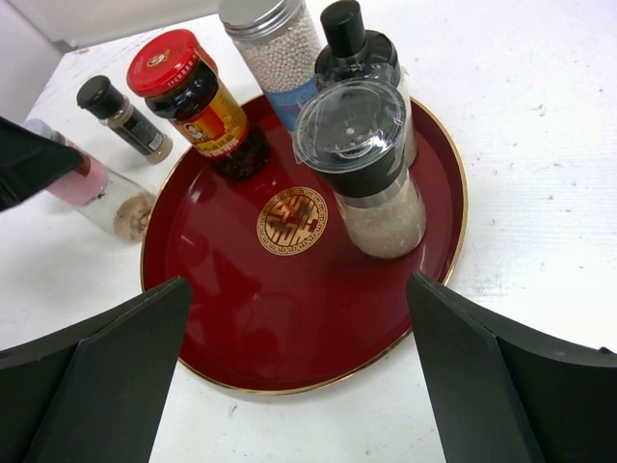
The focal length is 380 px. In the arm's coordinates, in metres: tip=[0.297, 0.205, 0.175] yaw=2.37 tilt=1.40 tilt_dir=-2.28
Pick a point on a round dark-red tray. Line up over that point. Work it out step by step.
Round dark-red tray: pixel (287, 318)
Where the gripper would land: (375, 352)
Offset right in the picture ≈ -0.072 m
Offset up in the picture ≈ 0.037 m
Picture right, in the arm's axes = (cos(yaw), sin(yaw)) = (cos(2.37), sin(2.37)) = (-0.717, 0.697)
Picture up, in the arm's axes = (-sin(yaw), cos(yaw)) = (-0.697, -0.717)
Move = offset right × picture right + offset up × picture up = -0.072 × (-0.717, 0.697) + 0.037 × (-0.697, -0.717) = (0.026, -0.077) m
New position = tip + move = (0.297, 0.205) + (0.026, -0.077) = (0.323, 0.128) m
Length of the move = √(0.026² + (-0.077)²) = 0.081 m
Lined up before moving (within 0.02 m)? 0.081 ≥ 0.02, so no
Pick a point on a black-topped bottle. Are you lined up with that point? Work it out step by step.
Black-topped bottle: pixel (99, 96)
Where the gripper would land: (375, 352)
Offset right in the picture ≈ -0.233 m
Offset up in the picture ≈ 0.253 m
Picture right, in the arm's axes = (cos(yaw), sin(yaw)) = (cos(2.37), sin(2.37)) = (-0.717, 0.697)
Picture up, in the arm's axes = (-sin(yaw), cos(yaw)) = (-0.697, -0.717)
Move = offset right × picture right + offset up × picture up = -0.233 × (-0.717, 0.697) + 0.253 × (-0.697, -0.717) = (-0.009, -0.344) m
New position = tip + move = (0.297, 0.205) + (-0.009, -0.344) = (0.288, -0.139) m
Length of the move = √((-0.009)² + (-0.344)²) = 0.344 m
Lined up (within 0.02 m)? 0.344 ≥ 0.02, so no
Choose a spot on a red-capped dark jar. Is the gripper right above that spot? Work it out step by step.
Red-capped dark jar: pixel (172, 72)
Where the gripper would land: (375, 352)
Offset right in the picture ≈ -0.106 m
Offset up in the picture ≈ 0.189 m
Picture right, in the arm's axes = (cos(yaw), sin(yaw)) = (cos(2.37), sin(2.37)) = (-0.717, 0.697)
Picture up, in the arm's axes = (-sin(yaw), cos(yaw)) = (-0.697, -0.717)
Move = offset right × picture right + offset up × picture up = -0.106 × (-0.717, 0.697) + 0.189 × (-0.697, -0.717) = (-0.056, -0.209) m
New position = tip + move = (0.297, 0.205) + (-0.056, -0.209) = (0.241, -0.004) m
Length of the move = √((-0.056)² + (-0.209)²) = 0.216 m
Lined up (within 0.02 m)? 0.216 ≥ 0.02, so no
